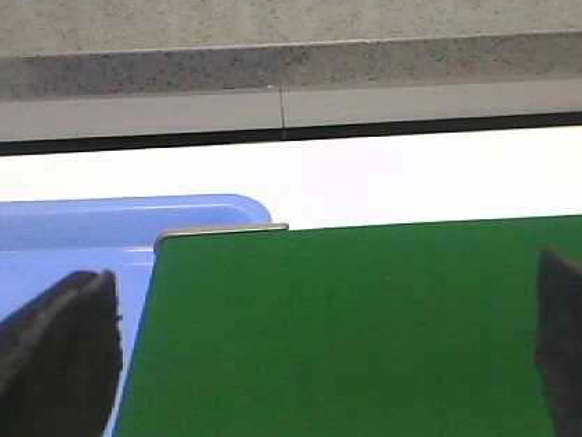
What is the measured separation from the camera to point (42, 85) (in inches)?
21.95

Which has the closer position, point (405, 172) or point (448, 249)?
point (448, 249)

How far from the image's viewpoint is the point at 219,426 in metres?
0.321

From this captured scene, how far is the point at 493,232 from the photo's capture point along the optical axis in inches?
15.46

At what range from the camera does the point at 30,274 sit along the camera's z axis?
1.611 ft

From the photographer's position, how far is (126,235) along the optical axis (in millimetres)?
499

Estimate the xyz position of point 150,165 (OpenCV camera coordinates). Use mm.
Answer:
(-117, -44, 575)

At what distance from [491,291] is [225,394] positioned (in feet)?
0.480

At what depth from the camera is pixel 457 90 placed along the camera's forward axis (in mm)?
564

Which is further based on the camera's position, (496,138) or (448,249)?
(496,138)

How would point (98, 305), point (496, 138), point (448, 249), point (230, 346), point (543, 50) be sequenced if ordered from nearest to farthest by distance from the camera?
point (98, 305), point (230, 346), point (448, 249), point (543, 50), point (496, 138)

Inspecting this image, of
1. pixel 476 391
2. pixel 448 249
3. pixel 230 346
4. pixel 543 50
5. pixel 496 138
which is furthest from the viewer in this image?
pixel 496 138

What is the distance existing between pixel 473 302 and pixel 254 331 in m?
0.114

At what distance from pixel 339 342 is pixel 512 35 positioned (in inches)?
11.70

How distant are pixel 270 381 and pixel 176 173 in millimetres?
268

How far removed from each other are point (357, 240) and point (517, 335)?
10.3 centimetres

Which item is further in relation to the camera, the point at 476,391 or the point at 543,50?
the point at 543,50

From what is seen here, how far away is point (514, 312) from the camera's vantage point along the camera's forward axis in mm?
351

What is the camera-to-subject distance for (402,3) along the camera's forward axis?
56.1 cm

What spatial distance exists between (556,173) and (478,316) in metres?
0.217

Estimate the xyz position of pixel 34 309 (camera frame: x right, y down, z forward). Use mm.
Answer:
(-32, 11, 90)

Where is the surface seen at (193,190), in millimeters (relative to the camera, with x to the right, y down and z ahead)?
(-77, -22, 546)

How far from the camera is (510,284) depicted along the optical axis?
36.4 cm
